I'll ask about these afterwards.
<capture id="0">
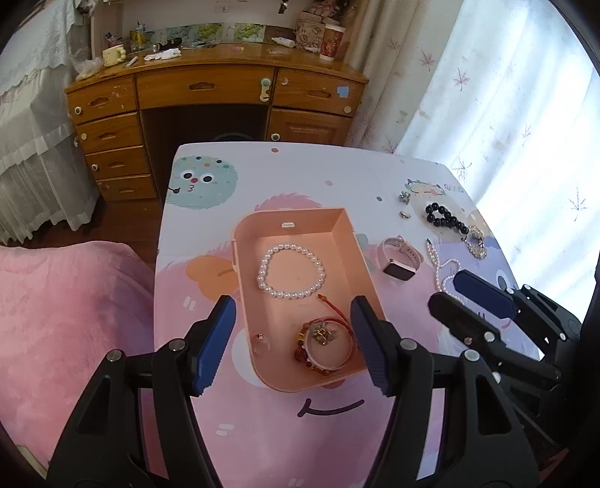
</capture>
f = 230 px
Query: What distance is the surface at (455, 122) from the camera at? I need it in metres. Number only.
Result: 0.480
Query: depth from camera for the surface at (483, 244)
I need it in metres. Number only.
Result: 0.368
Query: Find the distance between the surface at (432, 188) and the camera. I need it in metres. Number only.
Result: 0.449
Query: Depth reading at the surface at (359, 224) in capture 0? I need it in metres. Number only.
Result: 0.333
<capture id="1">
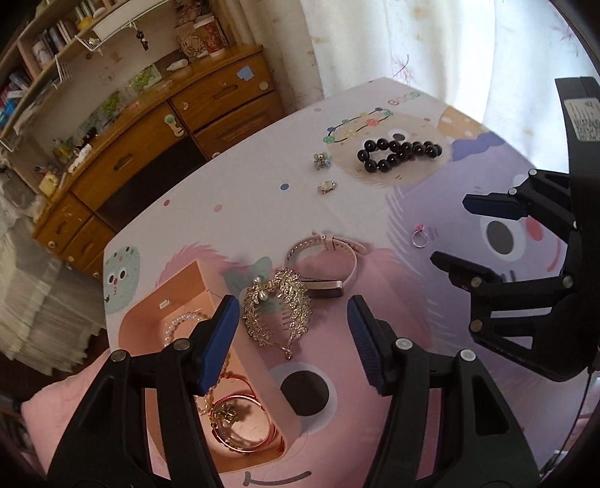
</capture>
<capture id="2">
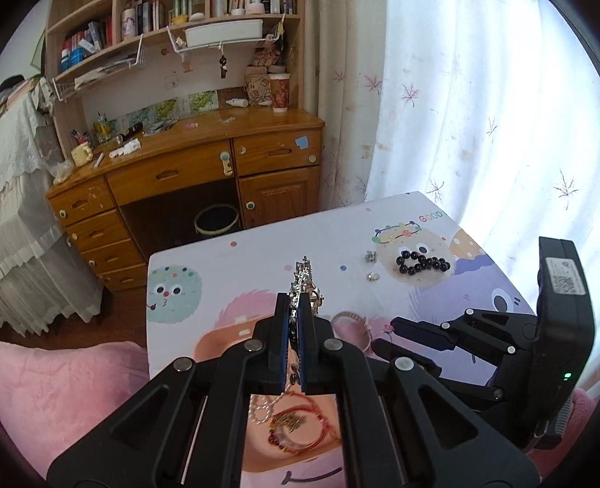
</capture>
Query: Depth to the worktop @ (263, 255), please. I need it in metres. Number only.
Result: 0.404
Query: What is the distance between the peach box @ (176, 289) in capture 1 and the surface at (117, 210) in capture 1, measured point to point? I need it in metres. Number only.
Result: 0.796
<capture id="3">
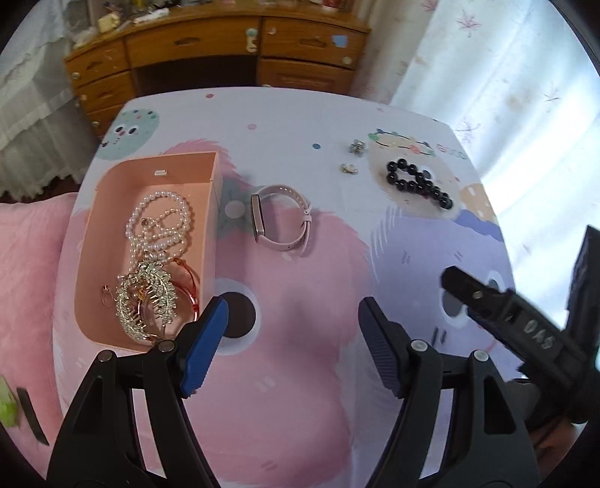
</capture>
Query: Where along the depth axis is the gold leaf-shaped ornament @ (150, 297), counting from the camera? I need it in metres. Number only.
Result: 0.176
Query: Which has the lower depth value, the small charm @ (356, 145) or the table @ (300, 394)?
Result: table
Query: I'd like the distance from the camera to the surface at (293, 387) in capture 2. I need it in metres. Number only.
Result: 0.239
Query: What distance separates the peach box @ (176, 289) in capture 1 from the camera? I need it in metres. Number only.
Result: 0.205
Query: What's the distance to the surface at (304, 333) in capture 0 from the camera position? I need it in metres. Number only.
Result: 0.218
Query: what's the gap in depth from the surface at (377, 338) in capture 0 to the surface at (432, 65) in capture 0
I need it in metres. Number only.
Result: 0.353
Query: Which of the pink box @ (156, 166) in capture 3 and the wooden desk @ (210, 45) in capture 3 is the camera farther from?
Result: wooden desk
